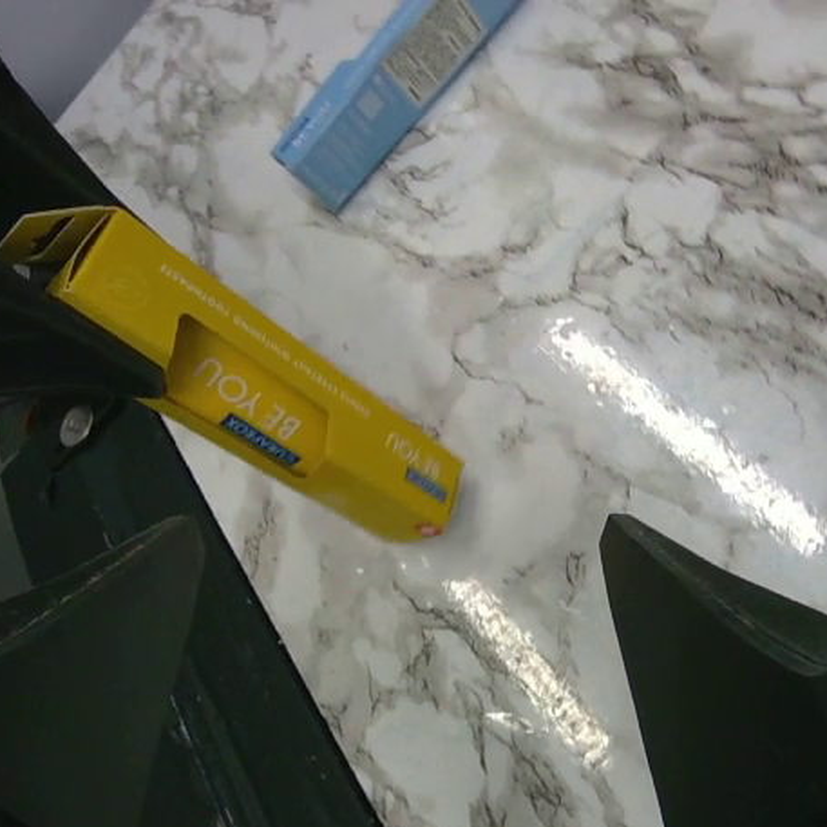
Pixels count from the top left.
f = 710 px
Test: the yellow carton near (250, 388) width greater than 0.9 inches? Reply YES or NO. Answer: YES
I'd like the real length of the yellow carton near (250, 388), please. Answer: I'd guess 7.0 inches.
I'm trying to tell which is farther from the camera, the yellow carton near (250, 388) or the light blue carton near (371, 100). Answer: The light blue carton is the farther one.
